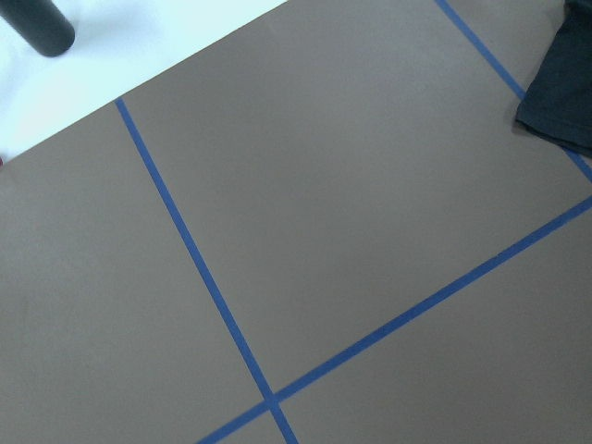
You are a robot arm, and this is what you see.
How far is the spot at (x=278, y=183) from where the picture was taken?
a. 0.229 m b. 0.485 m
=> b
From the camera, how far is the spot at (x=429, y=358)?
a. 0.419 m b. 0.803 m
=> a
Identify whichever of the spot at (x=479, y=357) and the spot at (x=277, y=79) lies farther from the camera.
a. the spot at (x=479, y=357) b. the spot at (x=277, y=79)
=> b
